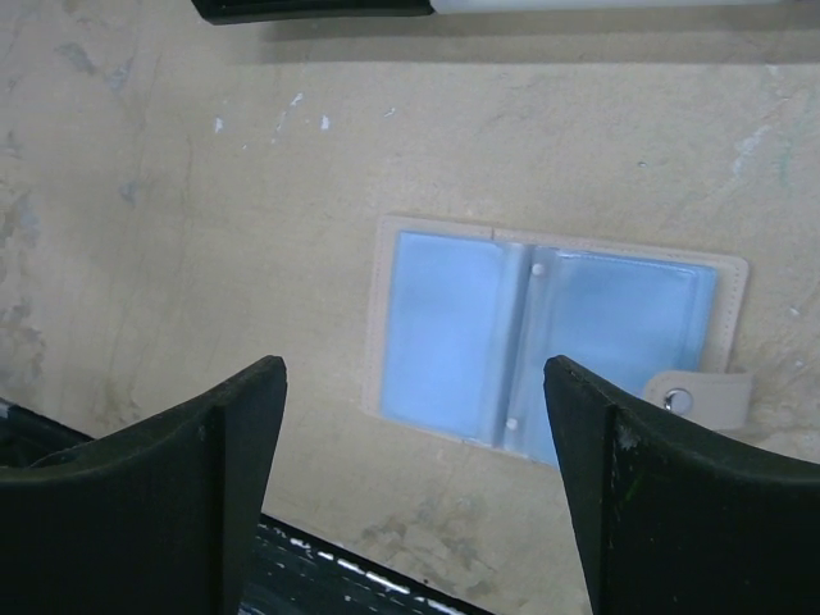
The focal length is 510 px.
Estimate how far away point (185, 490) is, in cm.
8.6
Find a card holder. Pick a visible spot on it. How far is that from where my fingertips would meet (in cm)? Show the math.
Where the fingertips would meet: pixel (414, 367), depth: about 15.0 cm
Card holder: pixel (474, 304), depth: about 23.5 cm
Forward = object depth - fingertip depth = 23.5 - 15.0 = 8.5 cm
Right of the fingertips: about 2.7 cm
Down from the fingertips: about -2.1 cm
Straight-line distance = sqrt(forward^2 + right^2 + down^2) = sqrt(8.5^2 + 2.7^2 + (-2.1)^2) = 9.2 cm
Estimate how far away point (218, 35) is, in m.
0.274
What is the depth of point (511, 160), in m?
0.222
